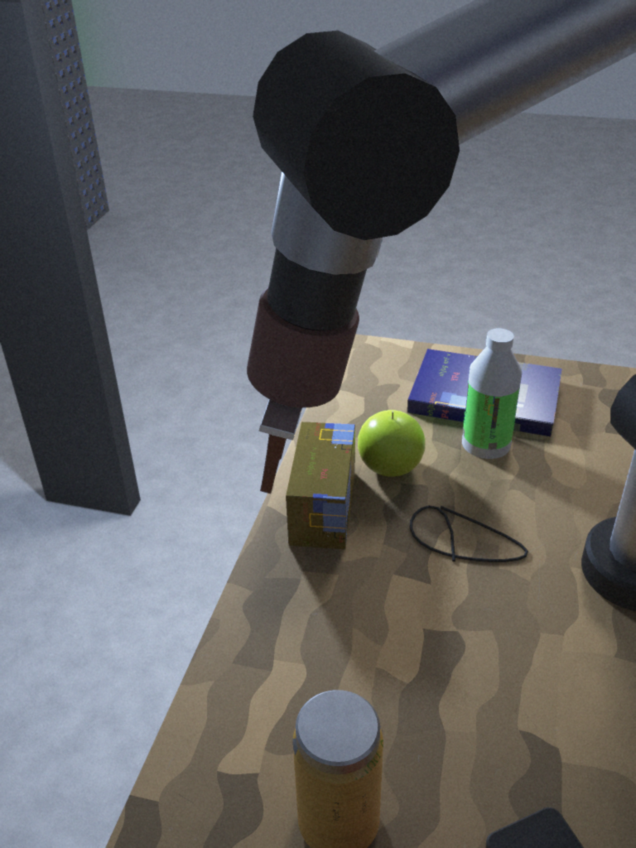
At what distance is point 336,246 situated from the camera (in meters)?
0.473

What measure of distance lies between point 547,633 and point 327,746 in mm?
327

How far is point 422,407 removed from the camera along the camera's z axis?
1.111 m

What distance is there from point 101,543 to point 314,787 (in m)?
1.748

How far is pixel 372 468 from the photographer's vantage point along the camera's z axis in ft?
3.281

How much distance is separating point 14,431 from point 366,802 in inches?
89.30

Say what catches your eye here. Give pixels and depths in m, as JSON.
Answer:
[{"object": "box", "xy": [321, 485], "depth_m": 0.901}]

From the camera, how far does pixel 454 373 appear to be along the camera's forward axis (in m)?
1.157

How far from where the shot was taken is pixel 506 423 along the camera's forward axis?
1017mm

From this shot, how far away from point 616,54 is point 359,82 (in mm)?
170

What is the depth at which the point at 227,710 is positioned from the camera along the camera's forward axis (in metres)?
0.773

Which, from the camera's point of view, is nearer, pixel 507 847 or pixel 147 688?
pixel 507 847

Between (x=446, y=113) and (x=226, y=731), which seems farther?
(x=226, y=731)

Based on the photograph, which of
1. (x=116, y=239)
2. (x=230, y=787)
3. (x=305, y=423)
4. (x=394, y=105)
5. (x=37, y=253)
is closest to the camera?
(x=394, y=105)

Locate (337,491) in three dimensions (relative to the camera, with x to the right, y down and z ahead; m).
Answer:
(0.021, 0.071, 0.893)

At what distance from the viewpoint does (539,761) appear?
727mm

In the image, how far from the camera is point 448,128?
43.0 centimetres

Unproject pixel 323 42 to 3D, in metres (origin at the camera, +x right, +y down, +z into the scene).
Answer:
(0.003, -0.204, 0.453)
